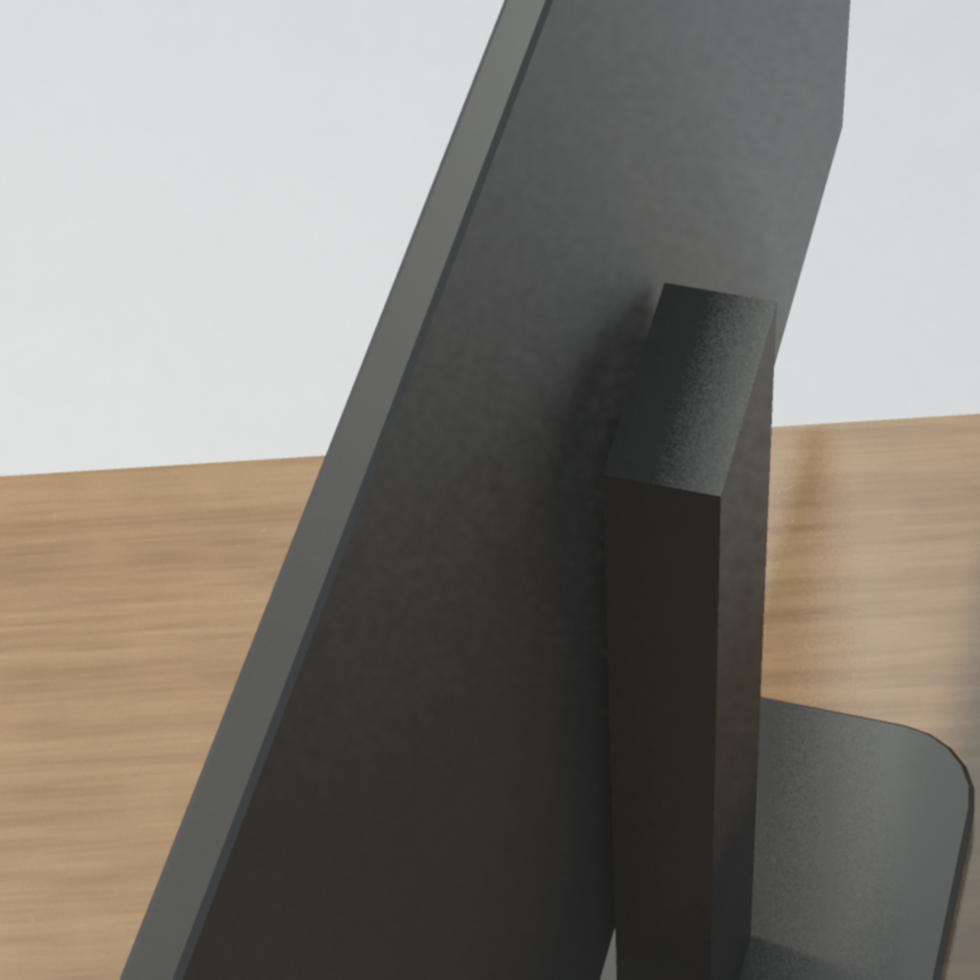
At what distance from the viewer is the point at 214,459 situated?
186.1 cm

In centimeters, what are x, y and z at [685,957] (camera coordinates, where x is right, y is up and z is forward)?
(5.0, -11.9, 77.6)

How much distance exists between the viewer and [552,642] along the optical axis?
0.616m

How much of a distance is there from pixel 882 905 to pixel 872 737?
5.8cm

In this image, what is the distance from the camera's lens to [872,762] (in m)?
0.902

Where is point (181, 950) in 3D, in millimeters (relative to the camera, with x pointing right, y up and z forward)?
(-40, -60, 395)

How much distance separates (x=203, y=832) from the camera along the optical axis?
1.331 feet

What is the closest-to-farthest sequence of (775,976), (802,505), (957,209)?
1. (775,976)
2. (802,505)
3. (957,209)

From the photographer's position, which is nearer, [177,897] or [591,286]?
[177,897]

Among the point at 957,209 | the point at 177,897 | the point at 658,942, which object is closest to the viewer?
the point at 177,897

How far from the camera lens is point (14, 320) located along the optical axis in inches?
76.34

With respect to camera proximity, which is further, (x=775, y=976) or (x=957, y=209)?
(x=957, y=209)

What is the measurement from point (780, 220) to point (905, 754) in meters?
0.168

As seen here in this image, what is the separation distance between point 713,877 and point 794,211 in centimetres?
22.3

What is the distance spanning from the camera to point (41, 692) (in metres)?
0.944

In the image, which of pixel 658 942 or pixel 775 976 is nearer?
pixel 658 942

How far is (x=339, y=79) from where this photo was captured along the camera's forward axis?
2062mm

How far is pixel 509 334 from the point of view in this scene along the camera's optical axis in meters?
0.519

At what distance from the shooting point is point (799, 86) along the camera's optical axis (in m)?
0.837

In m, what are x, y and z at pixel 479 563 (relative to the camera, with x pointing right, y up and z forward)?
(-0.002, -0.013, 0.530)

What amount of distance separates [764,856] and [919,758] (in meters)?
0.058

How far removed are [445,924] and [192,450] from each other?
1.321m

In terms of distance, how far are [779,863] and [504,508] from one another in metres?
0.365
